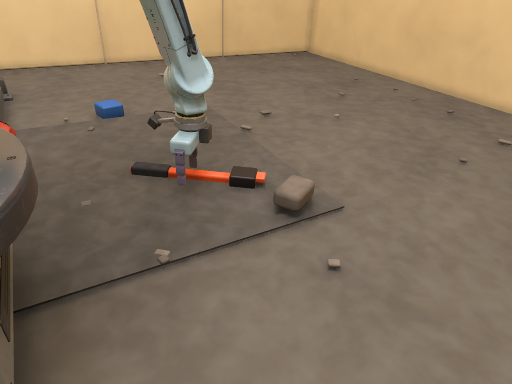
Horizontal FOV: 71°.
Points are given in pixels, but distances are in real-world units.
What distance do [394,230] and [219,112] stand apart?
77.5 centimetres

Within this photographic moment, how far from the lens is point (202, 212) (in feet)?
2.388

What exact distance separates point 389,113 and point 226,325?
3.660 ft

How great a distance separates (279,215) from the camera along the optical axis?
73.2cm

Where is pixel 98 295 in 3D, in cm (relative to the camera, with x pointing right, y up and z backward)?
(-23.7, -15.5, -54.3)

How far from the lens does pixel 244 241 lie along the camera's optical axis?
0.668 metres

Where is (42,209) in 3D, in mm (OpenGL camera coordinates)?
(-420, -34, -711)

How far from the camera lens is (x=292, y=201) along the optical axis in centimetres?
70.4

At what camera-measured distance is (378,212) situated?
773 millimetres

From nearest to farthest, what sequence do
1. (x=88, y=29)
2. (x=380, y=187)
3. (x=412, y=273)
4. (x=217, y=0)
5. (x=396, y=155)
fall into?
(x=412, y=273)
(x=380, y=187)
(x=396, y=155)
(x=88, y=29)
(x=217, y=0)

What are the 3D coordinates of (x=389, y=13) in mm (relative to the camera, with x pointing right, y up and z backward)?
(662, 886, -1793)

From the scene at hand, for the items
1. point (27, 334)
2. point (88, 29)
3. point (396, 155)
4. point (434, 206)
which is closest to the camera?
point (27, 334)

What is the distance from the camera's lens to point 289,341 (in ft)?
1.607

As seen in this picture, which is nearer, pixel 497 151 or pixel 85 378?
pixel 85 378

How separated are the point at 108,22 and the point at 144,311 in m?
1.663

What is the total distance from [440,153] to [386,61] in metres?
0.999

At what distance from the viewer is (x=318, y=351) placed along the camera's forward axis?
1.571 feet

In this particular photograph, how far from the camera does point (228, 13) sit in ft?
6.588

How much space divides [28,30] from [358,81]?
1526mm

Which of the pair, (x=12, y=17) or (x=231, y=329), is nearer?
(x=231, y=329)

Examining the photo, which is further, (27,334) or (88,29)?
(88,29)

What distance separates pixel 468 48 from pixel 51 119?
5.306 feet

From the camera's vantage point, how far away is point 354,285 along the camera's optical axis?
1.920 ft
